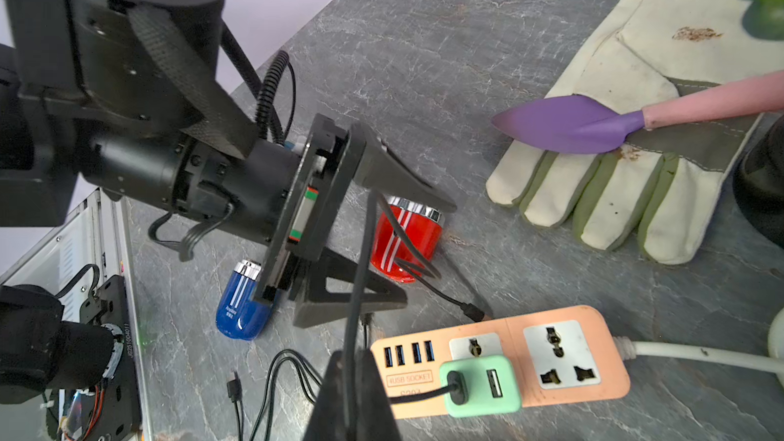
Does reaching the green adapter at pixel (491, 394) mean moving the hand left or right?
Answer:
The green adapter at pixel (491, 394) lies to the gripper's right.
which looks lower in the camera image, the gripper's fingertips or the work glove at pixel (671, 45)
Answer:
The gripper's fingertips are lower in the camera image.
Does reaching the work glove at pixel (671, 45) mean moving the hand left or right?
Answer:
The work glove at pixel (671, 45) lies to the gripper's right.
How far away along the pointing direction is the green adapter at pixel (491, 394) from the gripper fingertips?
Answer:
Looking down the gripper's axis, the fingertips are behind the green adapter at pixel (491, 394) by 5.2 centimeters.
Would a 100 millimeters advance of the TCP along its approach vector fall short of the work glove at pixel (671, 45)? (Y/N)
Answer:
Y
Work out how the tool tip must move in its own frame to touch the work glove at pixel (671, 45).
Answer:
In the end effector's frame, the offset from the fingertips to the work glove at pixel (671, 45) is 28.3 centimeters to the right, 5.6 centimeters up and 25.3 centimeters forward.
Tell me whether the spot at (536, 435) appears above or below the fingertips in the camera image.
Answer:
In the camera image, the spot at (536, 435) is below the fingertips.
